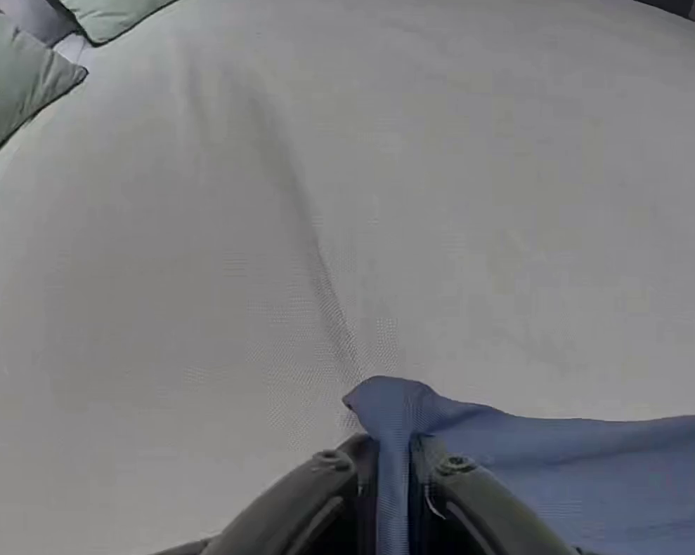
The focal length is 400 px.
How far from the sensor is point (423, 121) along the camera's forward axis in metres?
0.28

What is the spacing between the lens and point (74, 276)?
21.2cm

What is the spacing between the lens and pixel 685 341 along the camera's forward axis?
158 mm

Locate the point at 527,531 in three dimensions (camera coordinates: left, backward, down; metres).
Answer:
(-0.032, -0.060, 0.049)

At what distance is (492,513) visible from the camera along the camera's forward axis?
0.216 ft

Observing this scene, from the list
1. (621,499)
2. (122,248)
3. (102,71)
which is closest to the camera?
(621,499)

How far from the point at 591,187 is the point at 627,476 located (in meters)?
0.19

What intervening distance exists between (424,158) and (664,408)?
0.20 m

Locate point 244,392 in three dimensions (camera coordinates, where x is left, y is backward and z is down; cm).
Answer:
(4.5, -16.6, 4.9)

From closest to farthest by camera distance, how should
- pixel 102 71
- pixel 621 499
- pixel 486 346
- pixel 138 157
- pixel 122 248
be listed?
pixel 621 499, pixel 486 346, pixel 122 248, pixel 138 157, pixel 102 71

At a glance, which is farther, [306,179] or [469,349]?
[306,179]

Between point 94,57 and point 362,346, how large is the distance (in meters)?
0.60

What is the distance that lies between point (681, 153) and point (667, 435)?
0.28 meters

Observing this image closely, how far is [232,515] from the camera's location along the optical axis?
0.444ft

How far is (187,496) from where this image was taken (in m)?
0.14

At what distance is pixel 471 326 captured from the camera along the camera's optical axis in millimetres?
177

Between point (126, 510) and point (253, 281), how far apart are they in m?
0.12

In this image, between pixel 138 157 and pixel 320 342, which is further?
pixel 138 157

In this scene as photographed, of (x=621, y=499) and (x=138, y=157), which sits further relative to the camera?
(x=138, y=157)

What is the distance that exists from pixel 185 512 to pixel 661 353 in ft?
0.76

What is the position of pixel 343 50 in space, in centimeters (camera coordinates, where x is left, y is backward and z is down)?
(1.0, -37.1, -23.4)

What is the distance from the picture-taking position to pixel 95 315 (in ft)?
0.64

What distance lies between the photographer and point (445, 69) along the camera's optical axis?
13.27 inches
